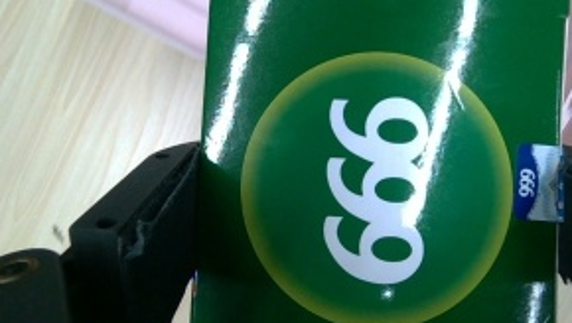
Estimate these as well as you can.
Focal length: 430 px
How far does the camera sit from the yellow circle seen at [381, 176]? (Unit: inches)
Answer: 3.0 in
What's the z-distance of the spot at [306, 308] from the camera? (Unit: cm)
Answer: 8.0 cm
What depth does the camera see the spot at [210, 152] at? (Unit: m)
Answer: 0.084 m
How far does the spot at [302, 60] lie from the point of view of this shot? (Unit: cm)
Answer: 7.7 cm
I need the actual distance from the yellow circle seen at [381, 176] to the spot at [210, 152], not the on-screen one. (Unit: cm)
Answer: 3.3 cm
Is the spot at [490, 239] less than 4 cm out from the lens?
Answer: No
